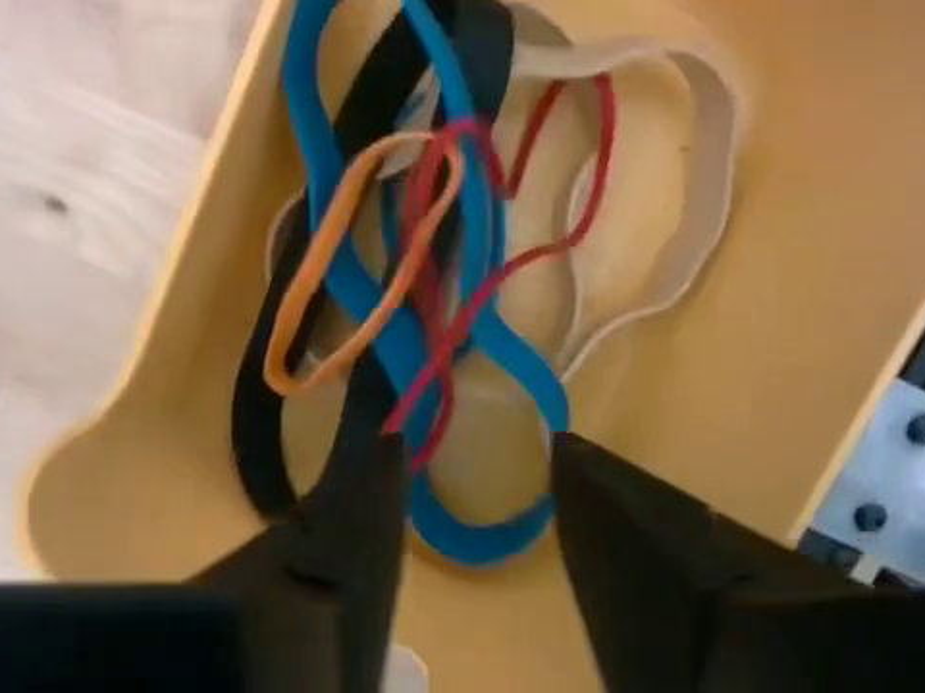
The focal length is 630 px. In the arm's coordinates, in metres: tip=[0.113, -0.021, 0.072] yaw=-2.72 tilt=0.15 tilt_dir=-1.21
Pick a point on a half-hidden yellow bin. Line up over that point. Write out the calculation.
Half-hidden yellow bin: pixel (881, 77)
Going straight down, the gripper lands at: (457, 385)
Error right in the picture ≈ 0.089 m
Error up in the picture ≈ 0.070 m
Picture right, in the arm's axes = (cos(yaw), sin(yaw)) = (cos(-2.72), sin(-2.72)) = (-0.912, -0.409)
Picture up, in the arm's axes = (-sin(yaw), cos(yaw)) = (0.409, -0.912)
Move = error right × picture right + error up × picture up = 0.089 × (-0.912, -0.409) + 0.070 × (0.409, -0.912) = (-0.053, -0.100) m
Goal = tip + move = (0.113, -0.021) + (-0.053, -0.100) = (0.060, -0.121) m
Length of the move = √((-0.053)² + (-0.100)²) = 0.113 m
Lined up before the move (within 0.02 m)? 0.113 ≥ 0.02, so no
